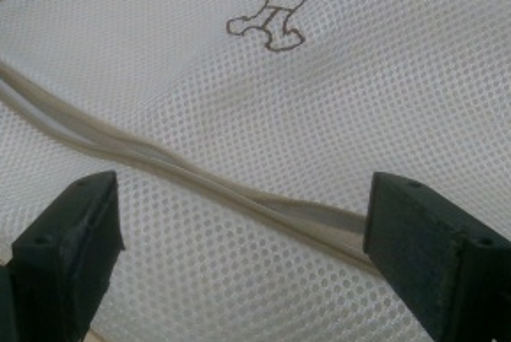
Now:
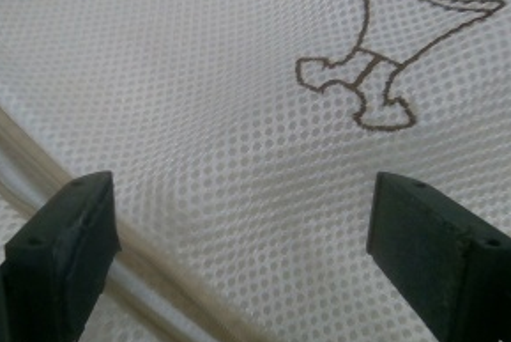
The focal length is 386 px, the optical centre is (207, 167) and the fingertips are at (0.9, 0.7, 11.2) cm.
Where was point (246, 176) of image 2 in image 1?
[201, 91]
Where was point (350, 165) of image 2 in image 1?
[269, 76]
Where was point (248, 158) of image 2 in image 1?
[201, 81]
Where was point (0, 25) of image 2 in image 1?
[31, 42]
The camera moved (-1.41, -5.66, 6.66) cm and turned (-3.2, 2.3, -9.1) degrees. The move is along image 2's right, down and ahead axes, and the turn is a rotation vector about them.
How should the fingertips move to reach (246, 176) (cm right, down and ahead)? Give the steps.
Match in image 1: (201, 91)
Lens distortion: small
Corrected for the turn = (201, 91) rotated by (3.2, -2.3, 9.1) degrees = (199, 67)
Disparity in y = 67 − 176 = -109 px
Pixels from centre = 67 − 167 = -100 px
Depth = (focal length × move down − pixels from centre × move ahead) / disparity = (386 × (-5.66) − (-100) × 6.66) / (-109) = (-2184.76 − (-666)) / (-109) = -1518.76 / (-109) = 13.9 cm
Right of the camera = (x − centre x) × depth / focal length = (246 − 207) × 13.9 / 386 = 1.4 cm
Down from the camera = (y − centre y) × depth / focal length = (176 − 167) × 13.9 / 386 = 0.3 cm
From the fingertips = (right, down, depth) − fingertips = (1.4, 0.3, 13.9) − (0.9, 0.7, 11.2) = (0.5, -0.4, 2.7) cm
Between the fingers? no
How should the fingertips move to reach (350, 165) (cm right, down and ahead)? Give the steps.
Match in image 1: (269, 76)
Lens distortion: small
Corrected for the turn = (269, 76) rotated by (3.2, -2.3, 9.1) degrees = (269, 64)
Disparity in y = 64 − 165 = -101 px
Pixels from centre = 64 − 167 = -103 px
Depth = (focal length × move down − pixels from centre × move ahead) / disparity = (386 × (-5.66) − (-103) × 6.66) / (-101) = (-2184.76 − (-685.98)) / (-101) = -1498.78 / (-101) = 14.8 cm
Right of the camera = (x − centre x) × depth / focal length = (350 − 207) × 14.8 / 386 = 5.5 cm
Down from the camera = (y − centre y) × depth / focal length = (165 − 167) × 14.8 / 386 = -0.1 cm
From the fingertips = (right, down, depth) − fingertips = (5.5, -0.1, 14.8) − (0.9, 0.7, 11.2) = (4.6, -0.8, 3.6) cm
Between the fingers? no
